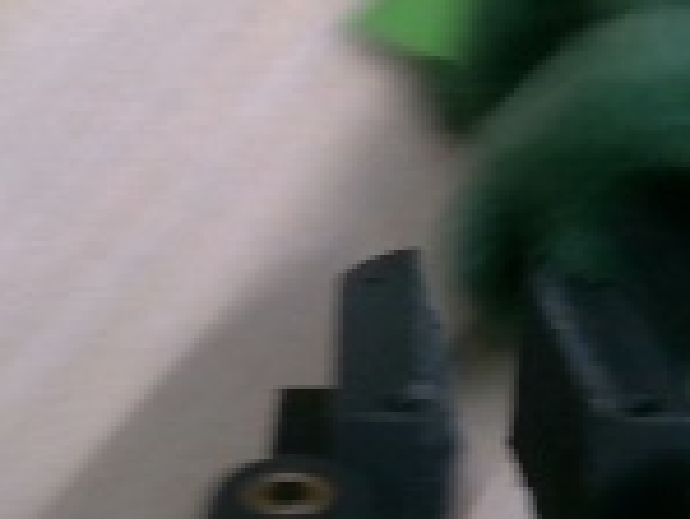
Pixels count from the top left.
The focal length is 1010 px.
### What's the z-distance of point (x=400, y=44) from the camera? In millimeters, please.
about 138 millimetres

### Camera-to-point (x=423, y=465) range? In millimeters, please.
about 74 millimetres

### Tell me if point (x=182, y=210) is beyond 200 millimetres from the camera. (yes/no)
no

